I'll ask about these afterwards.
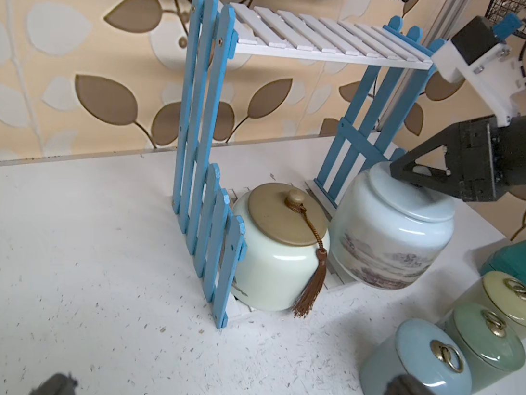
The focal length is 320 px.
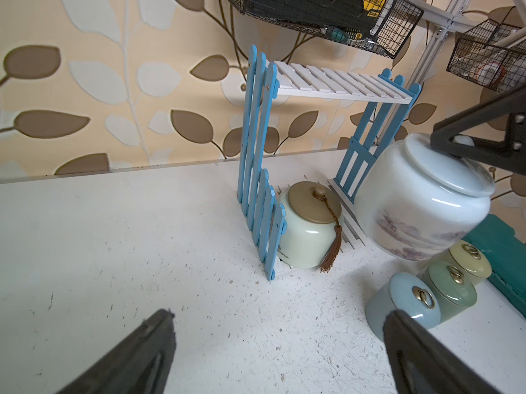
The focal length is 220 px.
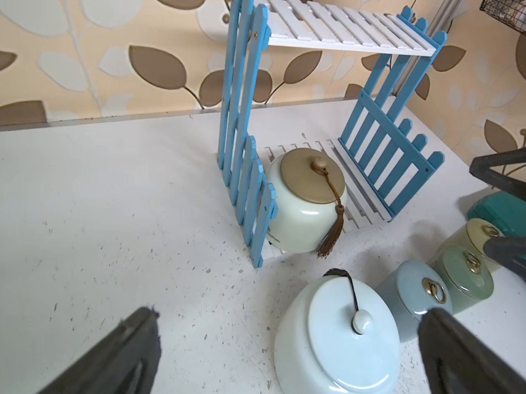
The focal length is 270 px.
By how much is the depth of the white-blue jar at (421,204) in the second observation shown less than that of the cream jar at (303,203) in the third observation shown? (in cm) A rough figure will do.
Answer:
13 centimetres
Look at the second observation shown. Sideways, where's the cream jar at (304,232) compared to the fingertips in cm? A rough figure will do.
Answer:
Right 4 centimetres
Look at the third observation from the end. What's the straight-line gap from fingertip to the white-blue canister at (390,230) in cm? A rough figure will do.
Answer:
About 30 centimetres
